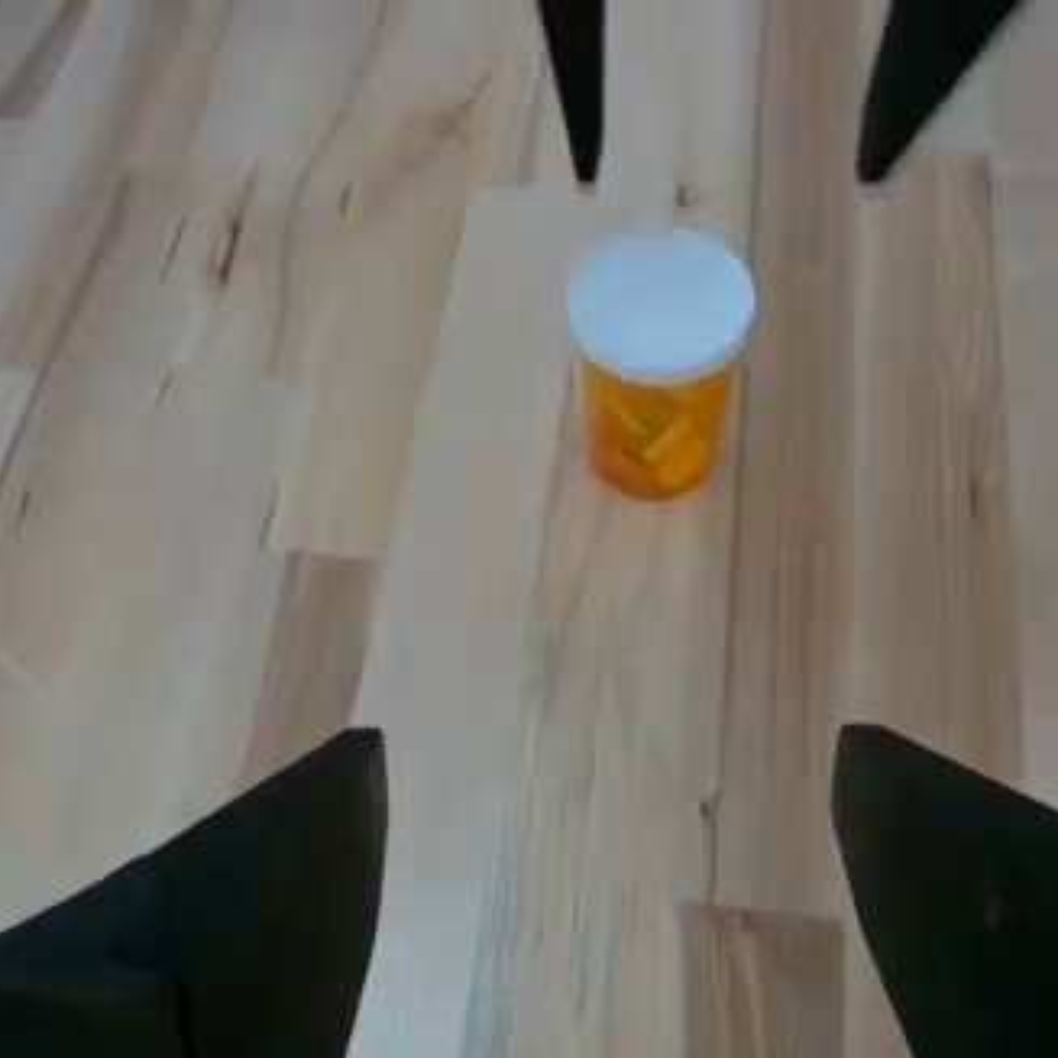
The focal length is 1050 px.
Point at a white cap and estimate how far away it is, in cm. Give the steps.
Location: (658, 289)
Edges: (571, 305), (755, 305)
Size in the image = 755 - 571 = 184 px
Real size ≈ 4.5 cm
Distance from the camera = focal length · real size / size in the image = 1050 · 4.5 / 184 = 25.7 cm
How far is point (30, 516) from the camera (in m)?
0.321
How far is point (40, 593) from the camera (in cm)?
30.9
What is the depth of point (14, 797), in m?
0.282
